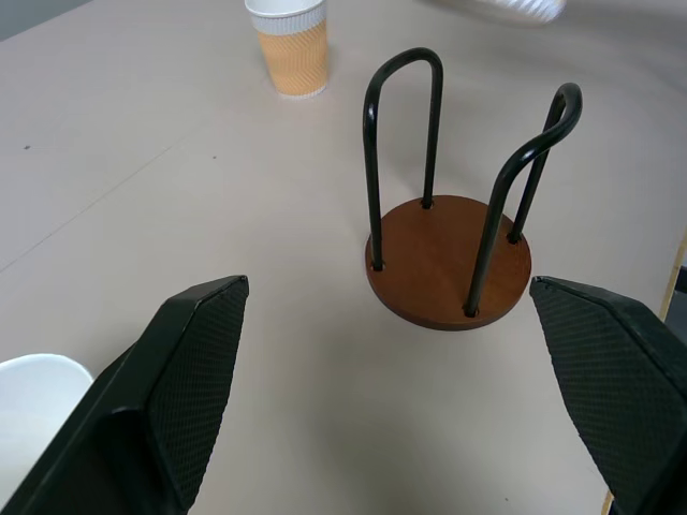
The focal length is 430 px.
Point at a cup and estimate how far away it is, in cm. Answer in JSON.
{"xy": [290, 26], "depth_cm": 35.3}
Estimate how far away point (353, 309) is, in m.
0.260
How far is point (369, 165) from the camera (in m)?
0.193
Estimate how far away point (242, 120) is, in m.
0.400
